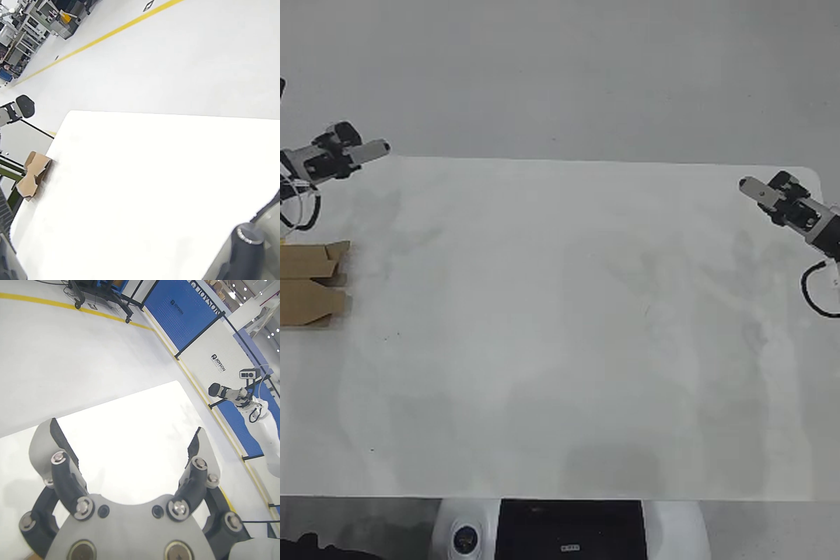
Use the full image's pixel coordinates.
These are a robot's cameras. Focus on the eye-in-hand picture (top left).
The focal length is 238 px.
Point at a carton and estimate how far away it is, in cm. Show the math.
Location: (35, 175)
Edges: (22, 196), (42, 154)
Size in pixels = sqrt((42 - 22)^2 + (196 - 154)^2) = 47 px
Actual size: about 15.5 cm
Distance = focal length * actual size / size in pixels = 238 * 15.5 / 47 = 78.5 cm
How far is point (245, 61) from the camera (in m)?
1.236
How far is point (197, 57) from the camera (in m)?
1.540
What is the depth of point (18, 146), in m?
1.674
